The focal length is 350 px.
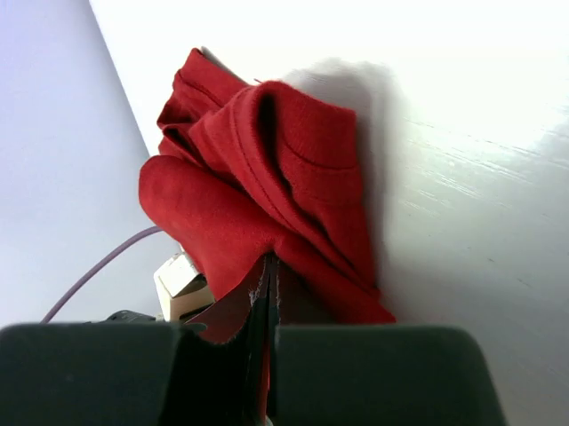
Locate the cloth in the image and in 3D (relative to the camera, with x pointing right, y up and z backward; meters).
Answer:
[267,186], at (-0.007, 0.010, -0.126)

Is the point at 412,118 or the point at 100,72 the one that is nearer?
the point at 412,118

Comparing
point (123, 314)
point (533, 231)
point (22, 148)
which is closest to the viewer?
point (533, 231)

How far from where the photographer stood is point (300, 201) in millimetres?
118

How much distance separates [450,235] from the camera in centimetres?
8.6

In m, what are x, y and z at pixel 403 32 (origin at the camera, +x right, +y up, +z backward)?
(0.025, 0.039, -0.074)

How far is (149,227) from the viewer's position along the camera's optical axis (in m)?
0.777

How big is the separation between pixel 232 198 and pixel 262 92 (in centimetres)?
6.3

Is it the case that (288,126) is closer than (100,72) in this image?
Yes

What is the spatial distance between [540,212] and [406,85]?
3.8cm

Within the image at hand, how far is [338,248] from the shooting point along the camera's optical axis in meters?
0.121

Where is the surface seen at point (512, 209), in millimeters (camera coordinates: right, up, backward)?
(44, 1, -68)

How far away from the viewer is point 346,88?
9.8cm

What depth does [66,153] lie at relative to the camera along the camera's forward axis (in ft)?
2.038

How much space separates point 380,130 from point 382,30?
0.024 m

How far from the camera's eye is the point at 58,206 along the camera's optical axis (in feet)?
2.161

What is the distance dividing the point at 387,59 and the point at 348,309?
78mm

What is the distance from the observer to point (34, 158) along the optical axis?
1.971 feet
